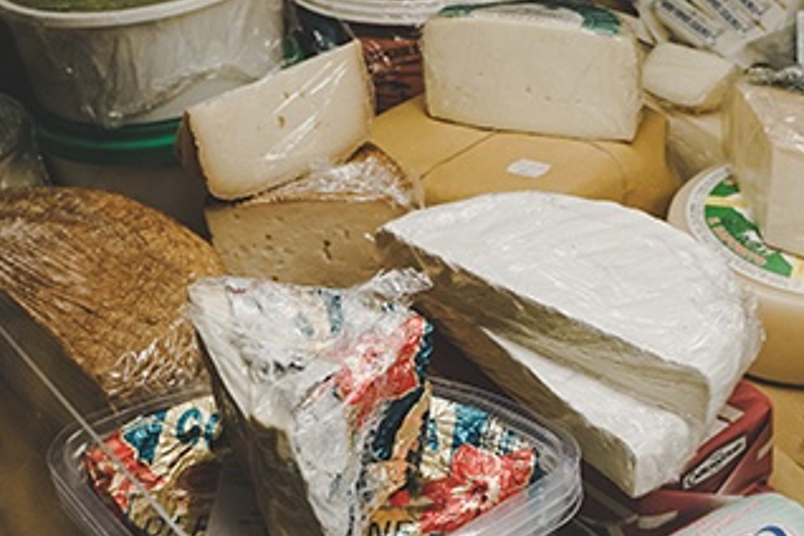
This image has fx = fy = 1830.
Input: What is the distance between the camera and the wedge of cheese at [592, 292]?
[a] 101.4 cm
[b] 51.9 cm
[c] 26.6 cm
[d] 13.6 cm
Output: [a] 101.4 cm
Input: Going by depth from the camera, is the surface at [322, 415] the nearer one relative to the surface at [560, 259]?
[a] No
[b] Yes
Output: [b] Yes
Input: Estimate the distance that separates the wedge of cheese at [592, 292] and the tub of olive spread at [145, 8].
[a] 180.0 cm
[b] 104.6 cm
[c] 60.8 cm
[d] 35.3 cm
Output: [d] 35.3 cm
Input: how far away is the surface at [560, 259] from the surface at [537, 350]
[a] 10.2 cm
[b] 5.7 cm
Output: [b] 5.7 cm
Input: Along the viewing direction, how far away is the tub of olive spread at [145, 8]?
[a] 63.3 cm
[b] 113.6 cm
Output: [b] 113.6 cm
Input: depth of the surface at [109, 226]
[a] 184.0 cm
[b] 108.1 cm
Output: [b] 108.1 cm
